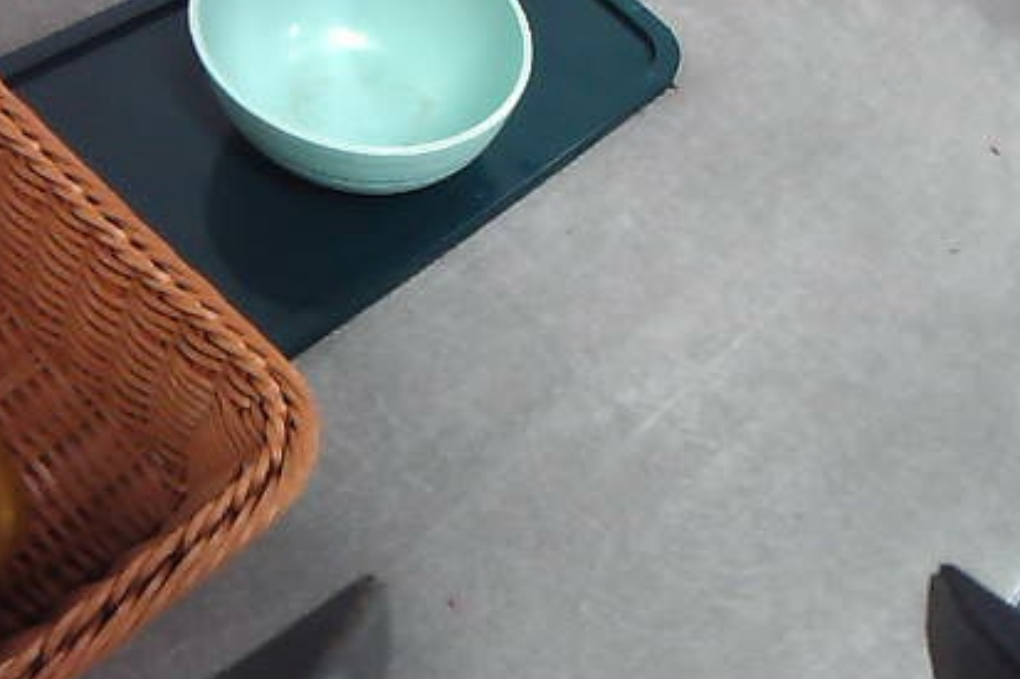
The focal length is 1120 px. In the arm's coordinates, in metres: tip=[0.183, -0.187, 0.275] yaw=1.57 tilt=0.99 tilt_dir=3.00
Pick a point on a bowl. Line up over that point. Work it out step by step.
Bowl: at (361, 48)
Spot straight below the gripper: below the image
Offset right in the image ~ -0.082 m
Offset up in the image ~ 0.322 m
Image right, in the arm's axes = (cos(yaw), sin(yaw)) = (cos(1.57), sin(1.57)) = (0.001, 1.000)
Image up, in the arm's axes = (-sin(yaw), cos(yaw)) = (-1.000, 0.001)
Move = offset right * image right + offset up * image up = -0.082 * (0.001, 1.000) + 0.322 * (-1.000, 0.001) = (-0.322, -0.082) m
New position = tip + move = (0.183, -0.187) + (-0.322, -0.082) = (-0.139, -0.269) m
Distance to move = sqrt((-0.322)**2 + (-0.082)**2) = 0.332 m
Already lined up (within 0.02 m)? 0.332 >= 0.02, so no
